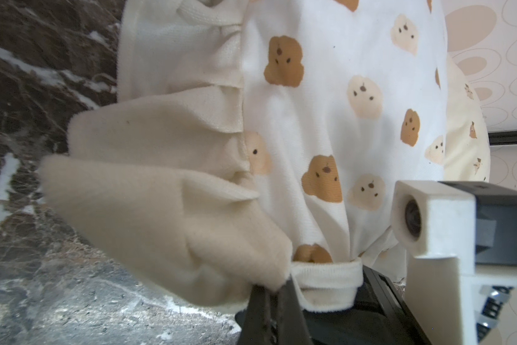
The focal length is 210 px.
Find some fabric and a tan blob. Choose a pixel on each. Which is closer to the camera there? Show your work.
Fabric: pixel (467, 151), depth ~ 37.0 cm
Tan blob: pixel (283, 72), depth ~ 13.3 cm
Comparison: 13.3 < 37.0
Closer to the camera: tan blob
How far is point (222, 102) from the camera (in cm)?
13.1
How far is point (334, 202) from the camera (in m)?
0.138
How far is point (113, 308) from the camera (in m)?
0.156
